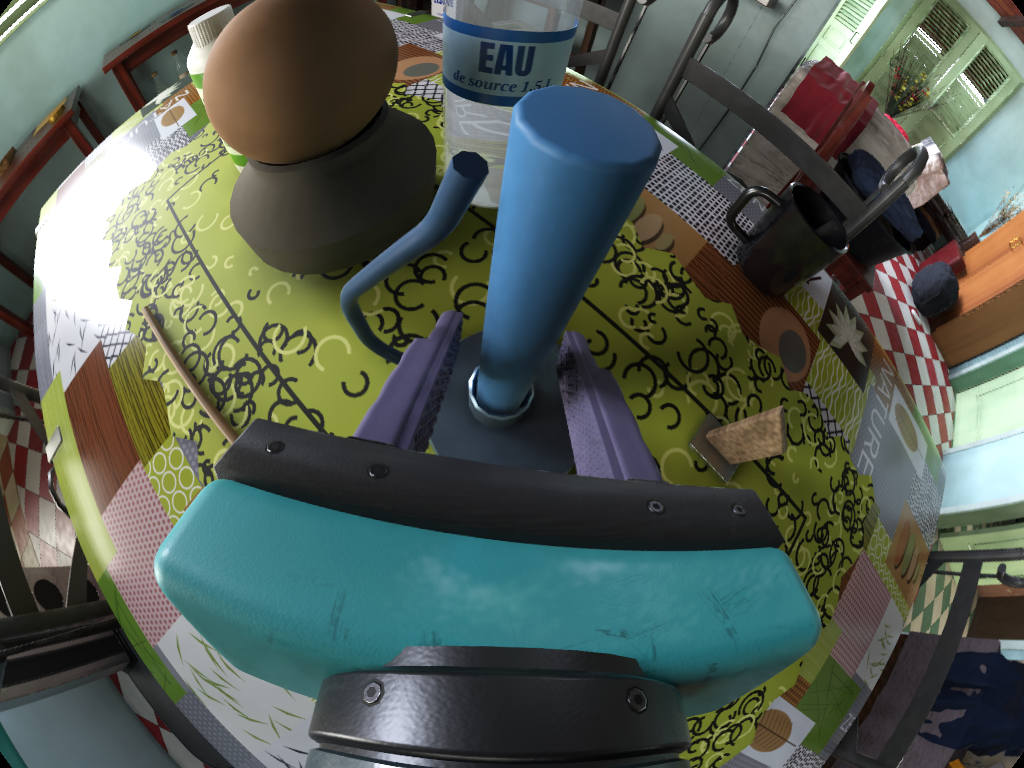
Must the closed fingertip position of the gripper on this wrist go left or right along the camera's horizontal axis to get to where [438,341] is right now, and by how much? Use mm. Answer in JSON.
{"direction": "left", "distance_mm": 30}

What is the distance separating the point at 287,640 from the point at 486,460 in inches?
8.34

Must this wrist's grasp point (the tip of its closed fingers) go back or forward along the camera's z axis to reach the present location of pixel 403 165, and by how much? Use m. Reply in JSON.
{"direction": "forward", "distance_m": 0.026}

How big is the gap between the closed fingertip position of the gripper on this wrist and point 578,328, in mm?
108

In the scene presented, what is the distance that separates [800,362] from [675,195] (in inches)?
9.12

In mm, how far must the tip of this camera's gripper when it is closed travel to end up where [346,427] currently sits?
139

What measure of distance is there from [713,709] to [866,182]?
1.380m

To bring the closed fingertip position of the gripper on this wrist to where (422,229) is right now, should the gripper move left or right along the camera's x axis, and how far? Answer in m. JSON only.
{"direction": "left", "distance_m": 0.027}

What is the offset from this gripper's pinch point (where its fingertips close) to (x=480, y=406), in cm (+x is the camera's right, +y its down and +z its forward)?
(-1.9, 3.7, 2.3)

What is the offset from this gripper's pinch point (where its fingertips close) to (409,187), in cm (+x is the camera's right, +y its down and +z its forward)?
(-7.2, -11.6, 3.2)

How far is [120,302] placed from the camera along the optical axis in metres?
0.254

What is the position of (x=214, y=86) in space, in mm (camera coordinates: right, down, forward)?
(-163, -163, 115)

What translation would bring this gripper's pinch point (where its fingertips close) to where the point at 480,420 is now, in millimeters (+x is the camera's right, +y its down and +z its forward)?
(-20, 48, 45)

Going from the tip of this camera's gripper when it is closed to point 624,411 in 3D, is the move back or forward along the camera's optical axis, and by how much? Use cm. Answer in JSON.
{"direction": "back", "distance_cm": 7.4}

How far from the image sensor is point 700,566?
0.198 ft

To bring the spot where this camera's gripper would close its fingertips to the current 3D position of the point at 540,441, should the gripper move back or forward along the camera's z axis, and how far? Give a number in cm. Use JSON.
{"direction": "forward", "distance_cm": 5.0}

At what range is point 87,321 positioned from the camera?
9.47 inches

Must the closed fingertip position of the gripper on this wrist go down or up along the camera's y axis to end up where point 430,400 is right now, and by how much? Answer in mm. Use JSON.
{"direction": "down", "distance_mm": 29}

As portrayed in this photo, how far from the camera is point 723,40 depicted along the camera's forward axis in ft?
3.165

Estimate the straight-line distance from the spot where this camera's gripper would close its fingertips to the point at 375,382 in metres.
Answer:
0.118
